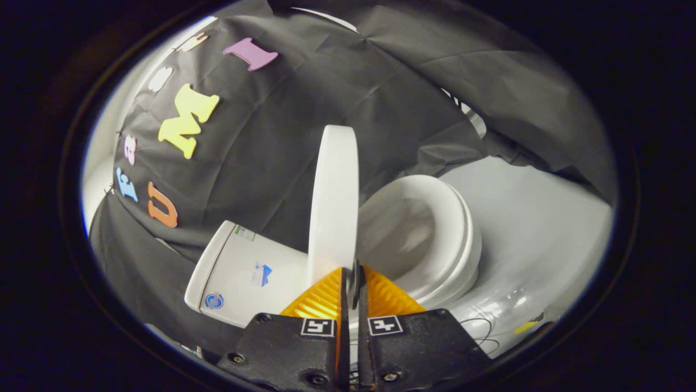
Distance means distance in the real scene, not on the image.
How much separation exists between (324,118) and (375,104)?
255mm

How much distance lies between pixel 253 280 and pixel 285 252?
0.596ft

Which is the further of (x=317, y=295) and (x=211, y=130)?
(x=211, y=130)

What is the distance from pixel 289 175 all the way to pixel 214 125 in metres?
0.513

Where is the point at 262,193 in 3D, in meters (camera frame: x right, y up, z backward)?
(-0.463, 0.019, -0.900)

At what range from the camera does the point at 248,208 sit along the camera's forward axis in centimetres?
92.5

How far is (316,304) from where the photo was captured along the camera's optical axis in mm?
86

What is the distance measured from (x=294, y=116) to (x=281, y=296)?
2.634 ft

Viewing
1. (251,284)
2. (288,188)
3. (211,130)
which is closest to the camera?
(251,284)

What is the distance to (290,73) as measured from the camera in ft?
1.928

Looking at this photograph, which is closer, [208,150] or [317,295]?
[317,295]

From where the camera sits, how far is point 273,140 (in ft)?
2.480

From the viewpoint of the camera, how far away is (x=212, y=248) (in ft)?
1.180

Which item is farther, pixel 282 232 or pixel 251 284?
pixel 282 232

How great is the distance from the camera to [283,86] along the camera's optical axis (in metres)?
0.619

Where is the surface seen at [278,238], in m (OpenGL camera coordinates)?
(-0.453, -0.320, -1.086)

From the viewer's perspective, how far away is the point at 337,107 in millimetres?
749

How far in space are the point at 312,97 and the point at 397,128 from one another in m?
0.441

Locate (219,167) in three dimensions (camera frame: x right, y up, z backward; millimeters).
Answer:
(-647, 170, -724)

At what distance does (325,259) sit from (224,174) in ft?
2.938

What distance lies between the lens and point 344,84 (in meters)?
0.682

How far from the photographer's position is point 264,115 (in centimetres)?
67.4

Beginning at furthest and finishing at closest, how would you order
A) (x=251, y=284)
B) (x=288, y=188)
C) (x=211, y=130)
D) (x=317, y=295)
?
1. (x=288, y=188)
2. (x=211, y=130)
3. (x=251, y=284)
4. (x=317, y=295)
